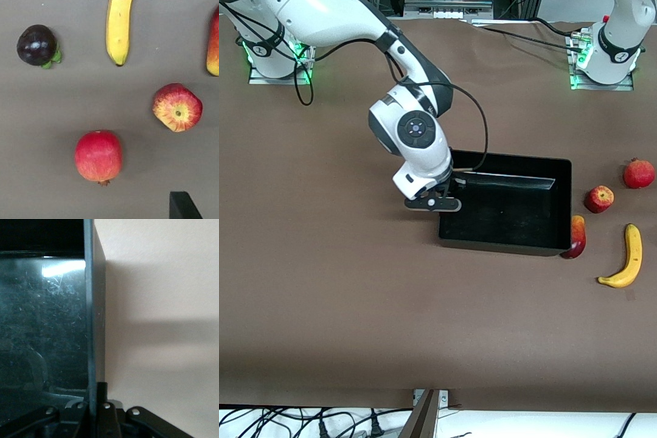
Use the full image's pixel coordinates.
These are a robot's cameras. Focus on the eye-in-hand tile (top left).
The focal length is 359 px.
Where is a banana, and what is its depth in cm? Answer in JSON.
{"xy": [125, 3], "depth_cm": 52.2}
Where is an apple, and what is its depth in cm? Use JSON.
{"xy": [176, 107], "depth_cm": 51.8}
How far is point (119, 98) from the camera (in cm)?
58.4
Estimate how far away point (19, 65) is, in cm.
58.8
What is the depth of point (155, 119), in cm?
58.5
